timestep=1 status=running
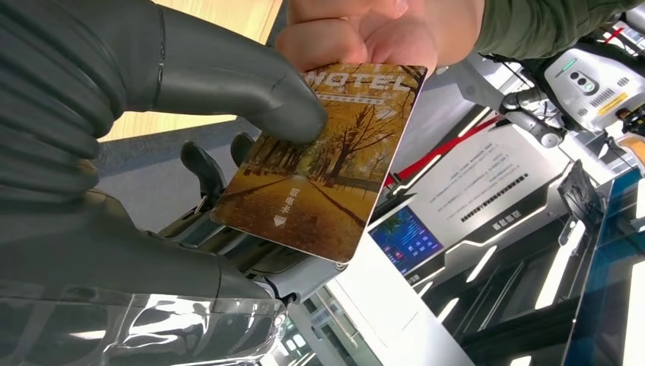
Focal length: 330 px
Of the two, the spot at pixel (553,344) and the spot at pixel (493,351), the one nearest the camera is the spot at pixel (553,344).
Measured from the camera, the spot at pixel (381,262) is 3.5 meters away.
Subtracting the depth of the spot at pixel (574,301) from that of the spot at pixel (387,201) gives -1.7 meters.
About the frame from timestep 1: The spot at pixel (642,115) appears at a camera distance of 1.4 meters.
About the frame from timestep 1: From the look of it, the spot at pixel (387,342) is 3.0 meters from the camera.
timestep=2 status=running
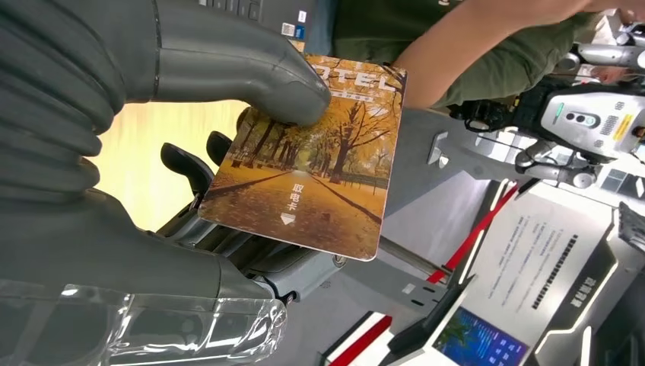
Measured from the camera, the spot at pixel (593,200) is 5.0 meters away.
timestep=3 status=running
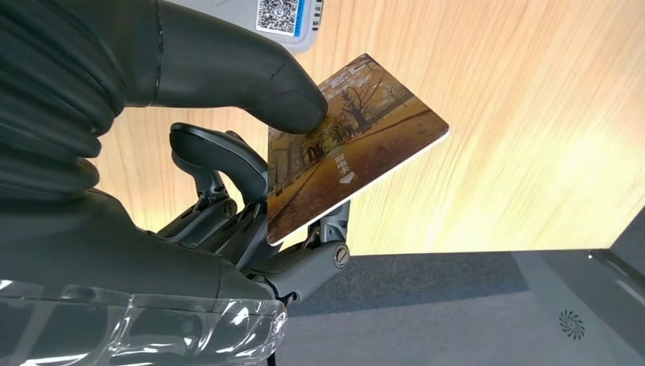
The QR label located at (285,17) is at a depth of 0.2 meters.
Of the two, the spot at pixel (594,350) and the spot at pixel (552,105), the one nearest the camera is the spot at pixel (552,105).
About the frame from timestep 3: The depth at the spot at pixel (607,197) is 0.4 meters.
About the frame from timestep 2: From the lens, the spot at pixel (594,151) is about 1.5 meters away.
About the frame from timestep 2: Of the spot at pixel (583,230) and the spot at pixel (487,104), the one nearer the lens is the spot at pixel (487,104).
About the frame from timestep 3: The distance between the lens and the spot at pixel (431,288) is 1.6 meters.
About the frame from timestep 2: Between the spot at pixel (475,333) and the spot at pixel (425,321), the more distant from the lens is the spot at pixel (475,333).
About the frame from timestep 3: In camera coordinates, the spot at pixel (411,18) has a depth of 0.2 meters.
